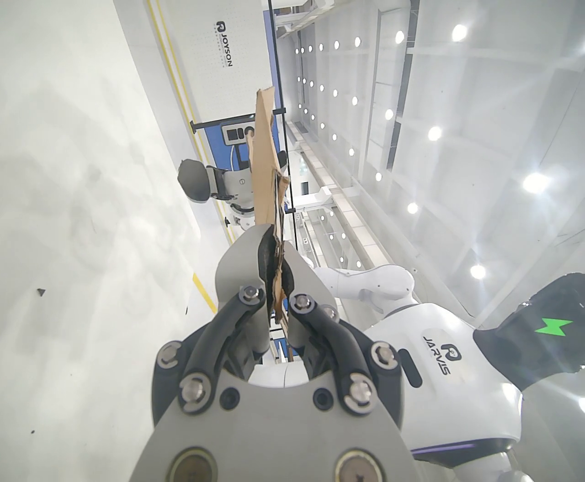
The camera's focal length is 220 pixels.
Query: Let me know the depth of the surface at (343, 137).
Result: approximately 652.5cm
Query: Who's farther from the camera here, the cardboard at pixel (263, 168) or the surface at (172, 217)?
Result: the surface at (172, 217)
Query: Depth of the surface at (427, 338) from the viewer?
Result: approximately 40.6cm
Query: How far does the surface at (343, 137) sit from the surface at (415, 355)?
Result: approximately 723.7cm
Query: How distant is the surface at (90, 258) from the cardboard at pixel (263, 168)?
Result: approximately 26.5cm
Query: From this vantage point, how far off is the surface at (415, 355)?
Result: approximately 39.8cm
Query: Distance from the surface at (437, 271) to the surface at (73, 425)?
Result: approximately 567.5cm
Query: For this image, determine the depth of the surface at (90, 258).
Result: approximately 26.0cm
